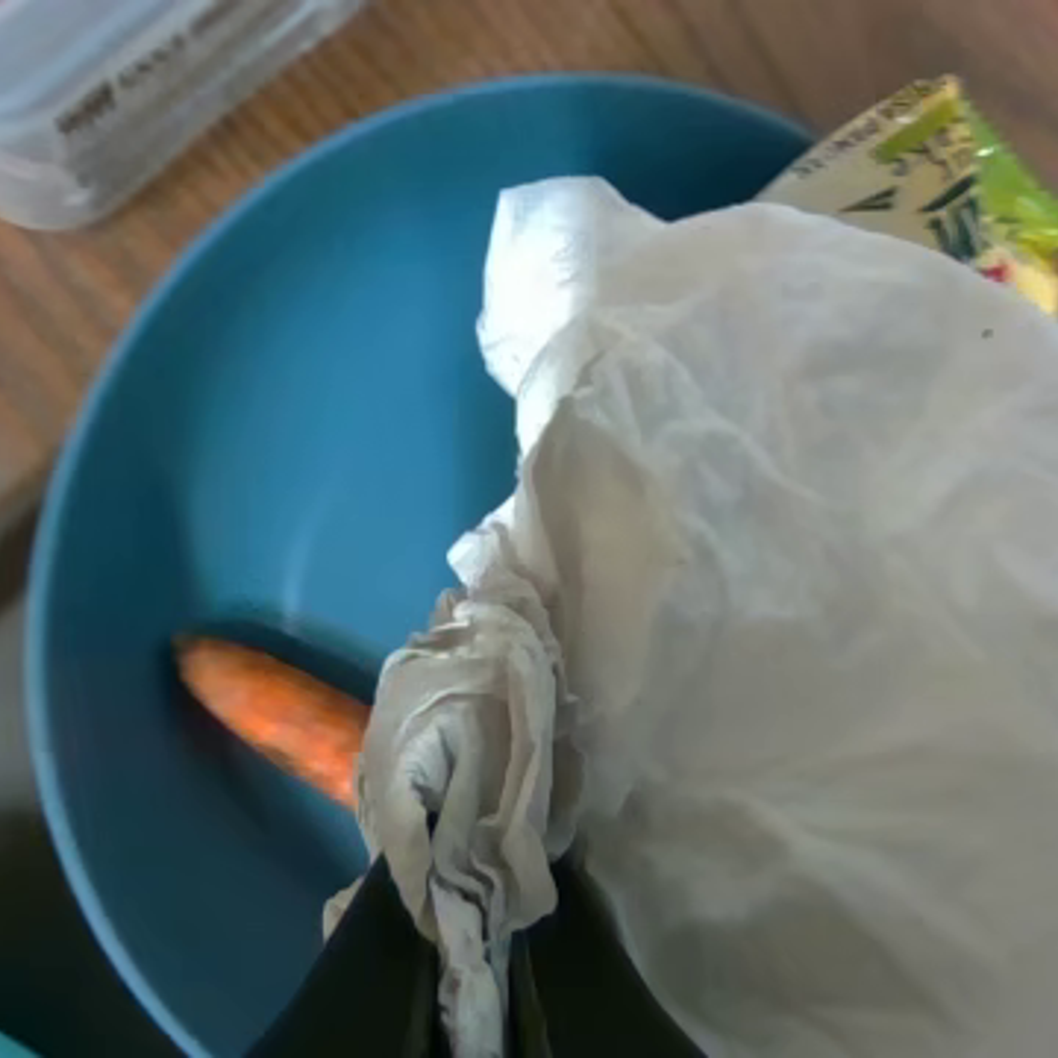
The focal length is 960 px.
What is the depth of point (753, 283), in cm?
8.3
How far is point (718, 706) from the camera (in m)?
0.075
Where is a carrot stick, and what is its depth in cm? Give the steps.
Position in the image: (298, 721)
Endpoints: (251, 745), (293, 667)
Size in the image = sqrt((293 - 251)^2 + (745 - 667)^2) = 89 px
Real size: about 1.7 cm
Distance from the camera = focal length * real size / size in the image = 960 * 1.7 / 89 = 18.3 cm
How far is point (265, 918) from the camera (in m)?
0.178
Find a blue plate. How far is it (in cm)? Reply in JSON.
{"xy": [286, 459], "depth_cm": 19.5}
